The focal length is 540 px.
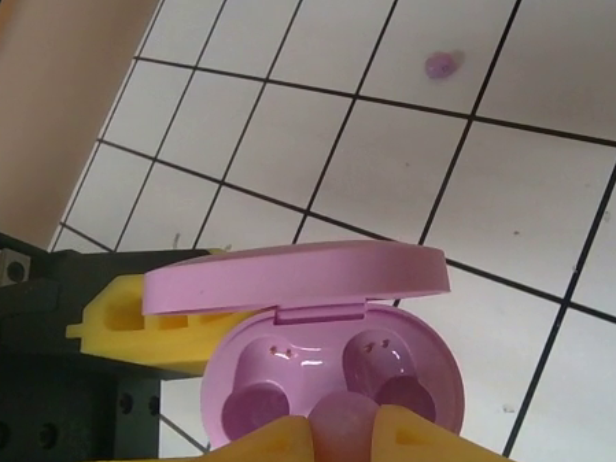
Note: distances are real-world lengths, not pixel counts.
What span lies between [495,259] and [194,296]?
27.9 cm

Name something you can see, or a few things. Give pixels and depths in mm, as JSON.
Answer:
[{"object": "case", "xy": [331, 355], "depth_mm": 118}]

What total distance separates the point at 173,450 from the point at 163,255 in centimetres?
34.4

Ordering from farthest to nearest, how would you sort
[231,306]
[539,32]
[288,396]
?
[539,32] > [288,396] > [231,306]

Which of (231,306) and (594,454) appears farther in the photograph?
(594,454)

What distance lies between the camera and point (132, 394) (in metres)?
0.172

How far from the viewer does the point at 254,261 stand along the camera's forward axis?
0.296 ft

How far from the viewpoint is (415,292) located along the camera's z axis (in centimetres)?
9.0

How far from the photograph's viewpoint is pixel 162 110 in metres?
0.559

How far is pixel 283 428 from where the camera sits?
8.3 cm

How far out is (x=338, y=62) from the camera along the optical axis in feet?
1.478

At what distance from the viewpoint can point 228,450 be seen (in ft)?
0.250

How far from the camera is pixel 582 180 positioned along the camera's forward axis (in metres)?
0.321

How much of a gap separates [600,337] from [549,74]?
172 millimetres

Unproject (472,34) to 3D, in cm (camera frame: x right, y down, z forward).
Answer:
(11.9, -14.2, 38.9)

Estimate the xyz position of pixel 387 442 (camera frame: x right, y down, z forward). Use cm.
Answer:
(1.2, 3.1, 7.7)

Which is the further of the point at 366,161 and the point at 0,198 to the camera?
the point at 0,198

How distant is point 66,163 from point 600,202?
551 mm
